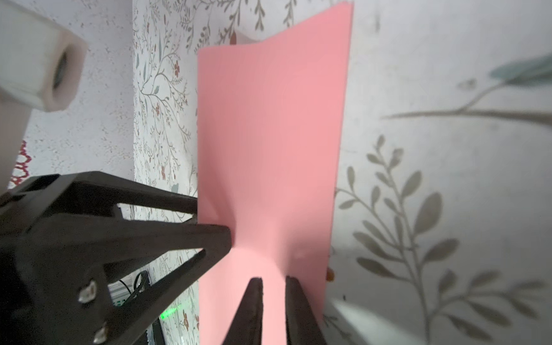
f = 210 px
**Question:** Give the depth of pixel x=498, y=175 relative to the camera. [centimetres] No need to be exact.
**Answer:** Approx. 5 cm

**Question:** How far back from the lens is the sheet at x=269, y=132 (centimetres)? No need to be exact.
**Answer:** Approx. 10 cm

**Question:** Taking 6.3 cm as the threshold, is pixel x=279, y=277 beyond it from the camera? True or false?
**Answer:** True

**Question:** Is the camera more than 6 cm away from pixel x=258, y=166? True or false?
**Answer:** True

**Question:** What is the distance between the camera and pixel x=265, y=176 (centimetres)? No need to be exact.
**Answer:** Approx. 10 cm

**Question:** Camera distance of pixel x=74, y=196 (centimetres)? No need to be exact.
**Answer:** Approx. 12 cm

